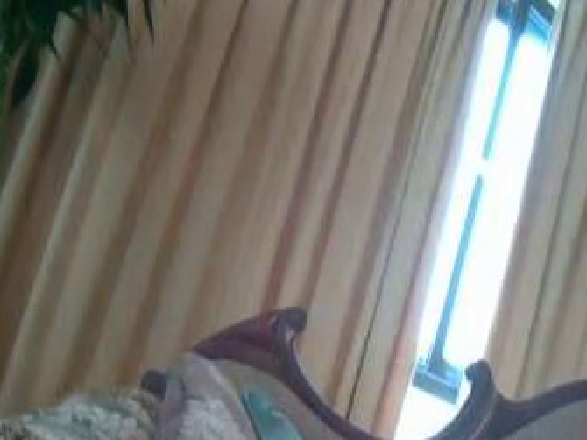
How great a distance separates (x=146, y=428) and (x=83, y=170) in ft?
3.716

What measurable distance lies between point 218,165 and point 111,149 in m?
0.372

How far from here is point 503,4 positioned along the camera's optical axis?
251.1 cm

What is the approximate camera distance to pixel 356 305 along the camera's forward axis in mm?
2106

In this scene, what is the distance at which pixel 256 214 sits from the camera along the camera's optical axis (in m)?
2.132

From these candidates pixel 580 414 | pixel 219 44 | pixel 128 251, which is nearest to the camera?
pixel 580 414

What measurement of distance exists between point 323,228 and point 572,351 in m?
1.120

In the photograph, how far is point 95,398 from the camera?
1.136 m

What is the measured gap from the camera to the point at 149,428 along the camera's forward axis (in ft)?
3.704

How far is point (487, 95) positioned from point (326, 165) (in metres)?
0.797

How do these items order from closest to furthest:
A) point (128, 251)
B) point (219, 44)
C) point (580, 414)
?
point (580, 414), point (128, 251), point (219, 44)

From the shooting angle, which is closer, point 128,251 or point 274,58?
point 128,251

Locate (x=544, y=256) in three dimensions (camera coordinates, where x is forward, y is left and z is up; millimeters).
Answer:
(2270, -1037, -112)

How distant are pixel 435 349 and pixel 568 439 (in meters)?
0.720

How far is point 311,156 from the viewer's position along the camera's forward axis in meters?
2.200

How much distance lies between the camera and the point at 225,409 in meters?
1.105

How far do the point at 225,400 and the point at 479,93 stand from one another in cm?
162.8

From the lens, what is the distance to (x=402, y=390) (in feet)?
6.717

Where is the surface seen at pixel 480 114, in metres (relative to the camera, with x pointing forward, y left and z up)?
(2.424, -0.810, 0.338)

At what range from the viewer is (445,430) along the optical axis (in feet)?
5.258

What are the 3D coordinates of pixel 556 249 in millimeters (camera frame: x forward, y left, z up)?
(2279, -1093, -91)

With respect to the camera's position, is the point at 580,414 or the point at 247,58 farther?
the point at 247,58
